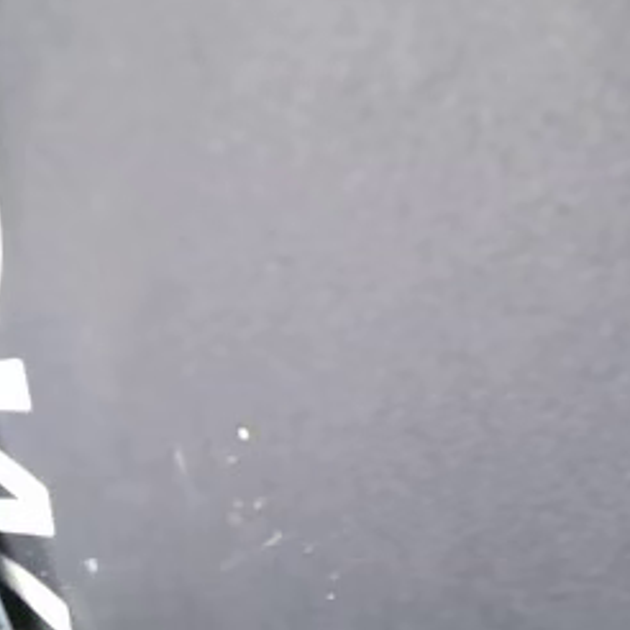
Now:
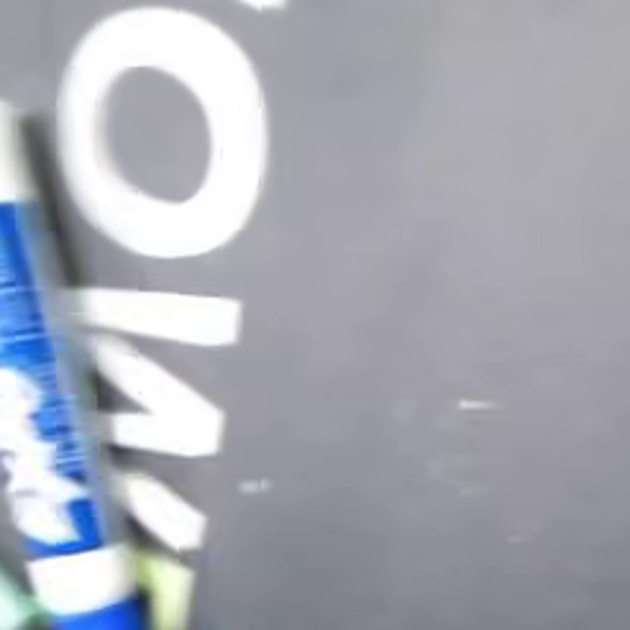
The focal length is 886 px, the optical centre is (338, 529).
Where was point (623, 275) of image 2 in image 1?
[327, 224]
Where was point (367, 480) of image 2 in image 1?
[180, 541]
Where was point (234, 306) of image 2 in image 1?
[21, 367]
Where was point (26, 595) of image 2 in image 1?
out of view
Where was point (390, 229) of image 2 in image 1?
[108, 236]
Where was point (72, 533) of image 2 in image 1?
out of view
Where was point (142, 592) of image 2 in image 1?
out of view
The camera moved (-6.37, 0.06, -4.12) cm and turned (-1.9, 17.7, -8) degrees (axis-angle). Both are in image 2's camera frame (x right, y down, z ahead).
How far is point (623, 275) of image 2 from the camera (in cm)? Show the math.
Match in image 1: (327, 224)
Lens distortion: small
Corrected for the turn = (327, 224) rotated by (1.9, -17.7, 8) degrees = (91, 157)
Parallax in x = 91 − 623 = -532 px
Pixels from centre = 91 − 338 = -247 px
Depth = (focal length × move right − pixels from centre × move ahead) / parallax = (886 × (-6.37) − (-247) × (-4.12)) / (-532) = (-5643.82 − 1017.64) / (-532) = -6661.46 / (-532) = 12.5 cm
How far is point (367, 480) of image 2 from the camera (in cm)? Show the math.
Match in image 1: (180, 541)
Lens distortion: small
Corrected for the turn = (180, 541) rotated by (1.9, -17.7, 8) degrees = (-127, 466)
Parallax in x = -127 − 367 = -494 px
Pixels from centre = -127 − 338 = -465 px
Depth = (focal length × move right − pixels from centre × move ahead) / parallax = (886 × (-6.37) − (-465) × (-4.12)) / (-494) = (-5643.82 − 1915.8) / (-494) = -7559.62 / (-494) = 15.3 cm
